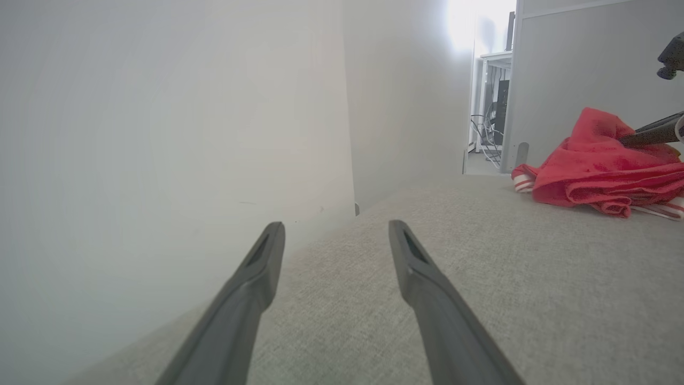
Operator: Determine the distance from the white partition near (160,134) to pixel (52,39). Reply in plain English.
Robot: The distance is about 109 millimetres.
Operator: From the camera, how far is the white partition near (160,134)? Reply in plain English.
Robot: I'd estimate 273 millimetres.
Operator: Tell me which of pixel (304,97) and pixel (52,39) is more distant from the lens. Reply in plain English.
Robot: Pixel (304,97) is the more distant one.
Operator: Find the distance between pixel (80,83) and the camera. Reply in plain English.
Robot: Roughly 221 millimetres from the viewpoint.
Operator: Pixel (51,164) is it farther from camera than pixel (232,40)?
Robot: No.
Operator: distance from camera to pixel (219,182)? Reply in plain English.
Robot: Close to 327 millimetres.
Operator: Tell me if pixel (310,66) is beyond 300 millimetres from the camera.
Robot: Yes.
